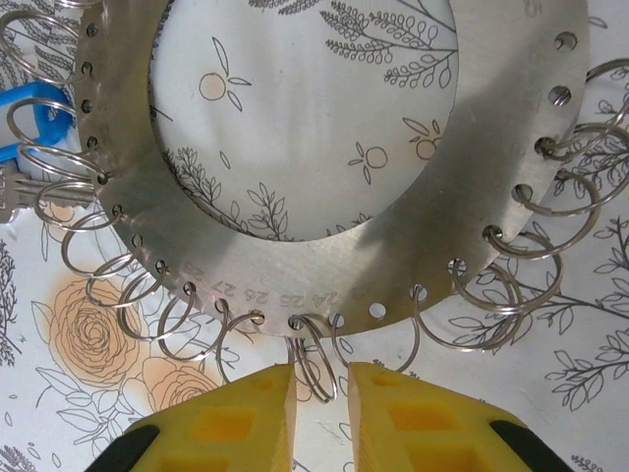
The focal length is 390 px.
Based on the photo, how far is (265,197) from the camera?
11.0cm

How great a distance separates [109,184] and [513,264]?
12.0 cm

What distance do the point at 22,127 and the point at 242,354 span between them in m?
0.105

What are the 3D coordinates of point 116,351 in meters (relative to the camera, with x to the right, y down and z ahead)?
(-0.068, 0.039, 0.128)

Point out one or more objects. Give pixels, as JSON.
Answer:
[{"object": "keyring", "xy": [257, 318]}]

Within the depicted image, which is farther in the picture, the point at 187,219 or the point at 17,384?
the point at 17,384

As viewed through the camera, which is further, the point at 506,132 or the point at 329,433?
the point at 329,433

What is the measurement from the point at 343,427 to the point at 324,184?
2.76 inches

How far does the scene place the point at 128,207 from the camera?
120 millimetres

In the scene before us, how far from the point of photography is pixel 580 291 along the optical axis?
0.093 m

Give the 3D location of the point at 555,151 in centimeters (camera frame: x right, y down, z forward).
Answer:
(5.6, -2.0, 9.0)

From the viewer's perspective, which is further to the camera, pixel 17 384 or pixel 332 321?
pixel 17 384

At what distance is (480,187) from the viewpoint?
0.304ft

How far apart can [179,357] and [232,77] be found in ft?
0.287

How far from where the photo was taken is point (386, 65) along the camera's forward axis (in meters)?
0.099

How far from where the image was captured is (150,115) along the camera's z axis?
116mm

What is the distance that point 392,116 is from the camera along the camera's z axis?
100 millimetres

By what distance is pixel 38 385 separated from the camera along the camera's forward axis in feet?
0.452
